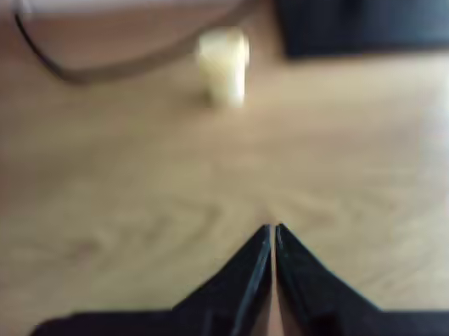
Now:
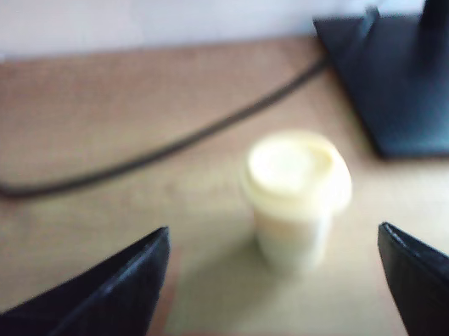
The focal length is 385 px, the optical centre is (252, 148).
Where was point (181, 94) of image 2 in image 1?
[173, 30]
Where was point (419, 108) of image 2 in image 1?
[319, 33]
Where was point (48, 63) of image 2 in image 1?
[85, 13]
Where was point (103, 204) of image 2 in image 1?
[127, 85]
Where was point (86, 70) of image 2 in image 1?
[111, 17]
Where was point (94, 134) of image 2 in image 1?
[120, 53]
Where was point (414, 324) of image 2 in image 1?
on the gripper
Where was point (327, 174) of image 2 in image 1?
[234, 50]
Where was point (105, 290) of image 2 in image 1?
on the gripper
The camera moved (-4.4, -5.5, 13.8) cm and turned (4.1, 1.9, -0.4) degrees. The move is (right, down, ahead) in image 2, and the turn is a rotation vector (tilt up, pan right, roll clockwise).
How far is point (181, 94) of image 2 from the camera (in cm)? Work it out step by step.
Same point in image 1: (173, 30)
Lens distortion: small
Corrected for the turn = (173, 30) rotated by (-4.1, -1.9, 0.4) degrees = (162, 58)
Shift in y = 58 − 94 = -36 px
Pixels from centre = 58 − 148 = -90 px
Depth = (focal length × move down − pixels from centre × move ahead) / shift = (385 × (-5.5) − (-90) × 13.8) / (-36) = (-2117.5 − (-1242)) / (-36) = -875.5 / (-36) = 24.3 cm
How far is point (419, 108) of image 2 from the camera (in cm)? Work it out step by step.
Same point in image 1: (319, 33)
Lens distortion: small
Corrected for the turn = (319, 33) rotated by (-4.1, -1.9, 0.4) degrees = (305, 63)
Shift in x = 305 − 419 = -114 px
Pixels from centre = 305 − 252 = 53 px
Depth = (focal length × move right − pixels from centre × move ahead) / shift = (385 × (-4.4) − 53 × 13.8) / (-114) = (-1694 − 731.4) / (-114) = -2425.4 / (-114) = 21.3 cm
